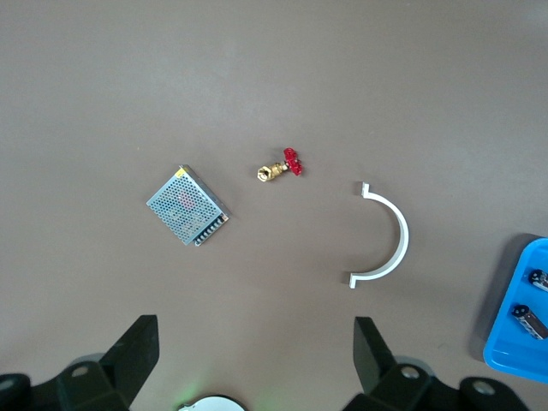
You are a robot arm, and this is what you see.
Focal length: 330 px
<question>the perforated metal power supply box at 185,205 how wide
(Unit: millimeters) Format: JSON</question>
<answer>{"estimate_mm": 126}</answer>
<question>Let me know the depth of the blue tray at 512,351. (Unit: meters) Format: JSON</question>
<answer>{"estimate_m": 0.637}</answer>
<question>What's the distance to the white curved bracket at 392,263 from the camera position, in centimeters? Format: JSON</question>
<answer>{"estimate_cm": 60.9}</answer>
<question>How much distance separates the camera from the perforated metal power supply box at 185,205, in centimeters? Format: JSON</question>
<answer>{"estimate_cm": 61.6}</answer>
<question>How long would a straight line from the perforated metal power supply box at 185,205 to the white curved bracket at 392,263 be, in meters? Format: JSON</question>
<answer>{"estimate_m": 0.397}</answer>
